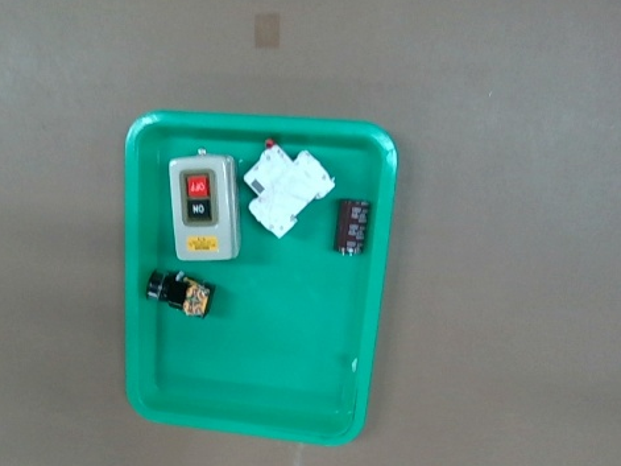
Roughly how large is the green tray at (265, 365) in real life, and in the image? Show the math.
Real size ≈ 33.1 cm
Edge pixels: (247, 435), (263, 117)
Apparent size = √((263 - 247)² + (435 - 117)²) = 318 px
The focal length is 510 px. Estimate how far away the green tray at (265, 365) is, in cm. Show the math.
Depth = focal length · real size / apparent size = 510 · 33.1 / 318 = 53.1 cm
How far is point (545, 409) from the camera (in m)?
0.54
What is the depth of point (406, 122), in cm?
48.2
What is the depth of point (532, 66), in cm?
45.4
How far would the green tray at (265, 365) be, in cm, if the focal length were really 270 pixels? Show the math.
Depth = focal length · real size / apparent size = 270 · 33.1 / 318 = 28.1 cm
